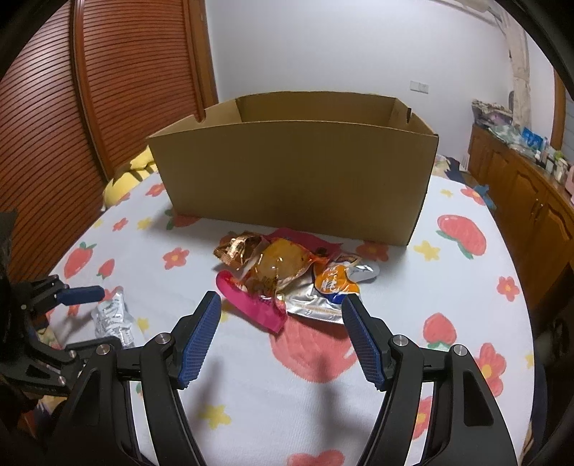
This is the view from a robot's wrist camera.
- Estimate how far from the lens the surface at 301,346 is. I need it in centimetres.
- 14.9 cm
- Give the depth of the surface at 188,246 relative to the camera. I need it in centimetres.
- 24.4 cm
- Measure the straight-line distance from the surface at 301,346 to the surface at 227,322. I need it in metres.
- 0.063 m
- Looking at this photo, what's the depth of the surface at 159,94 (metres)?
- 0.783 m
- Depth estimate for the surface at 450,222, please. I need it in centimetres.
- 22.4 cm
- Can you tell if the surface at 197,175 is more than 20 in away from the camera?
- no
